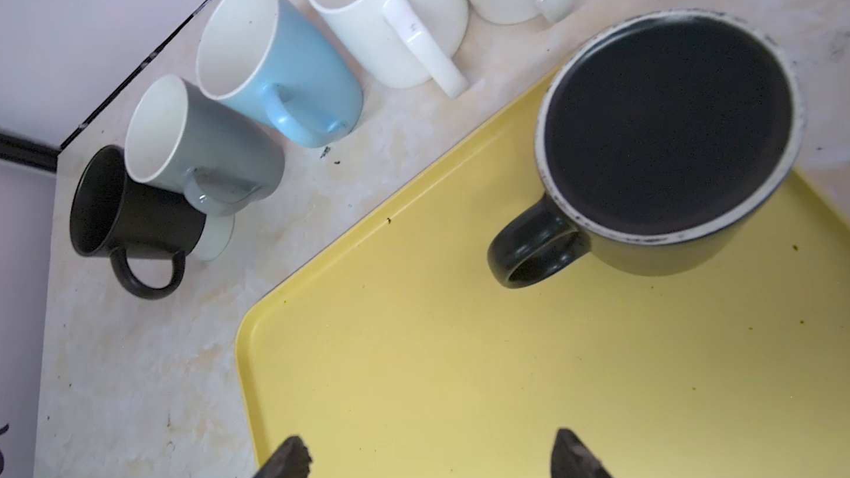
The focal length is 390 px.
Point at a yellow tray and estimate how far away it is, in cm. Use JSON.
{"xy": [490, 381], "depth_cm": 24.4}
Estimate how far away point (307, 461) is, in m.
0.099
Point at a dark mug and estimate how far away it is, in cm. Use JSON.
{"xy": [666, 137], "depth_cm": 13.5}
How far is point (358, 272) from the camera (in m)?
0.311
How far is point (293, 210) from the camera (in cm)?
36.4
